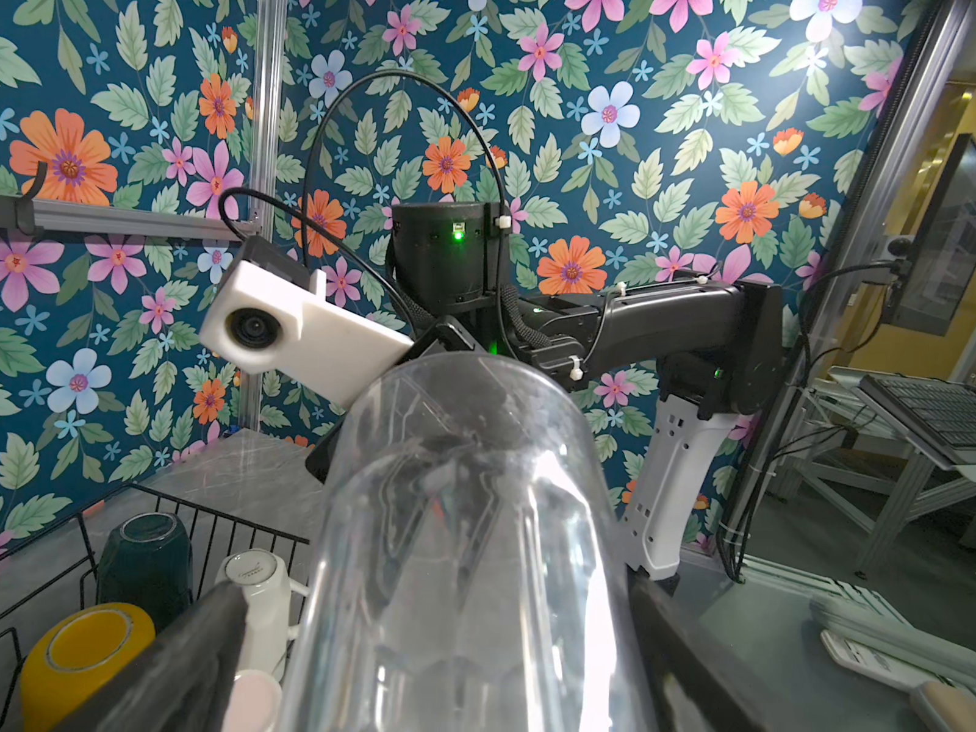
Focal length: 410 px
[request] From the tips of the fingers, how far is it to the white mug at x=255, y=568?
[reply] About 374 mm
